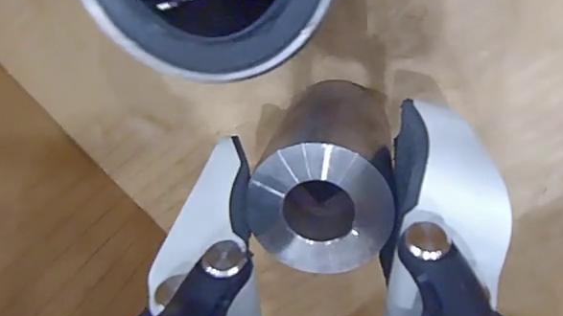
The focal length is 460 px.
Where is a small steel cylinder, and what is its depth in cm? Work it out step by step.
Location: (319, 203)
Opposite edges: (251, 181), (390, 173)
Span in pixels = √((390 − 251)² + (181 − 173)²) = 139 px
Physical span ≈ 3.2 cm
Depth = focal length × physical span / span in pixels = 460 × 3.2 / 139 = 10.6 cm
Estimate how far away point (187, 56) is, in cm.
8.5
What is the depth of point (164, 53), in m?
0.09
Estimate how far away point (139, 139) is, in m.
0.17
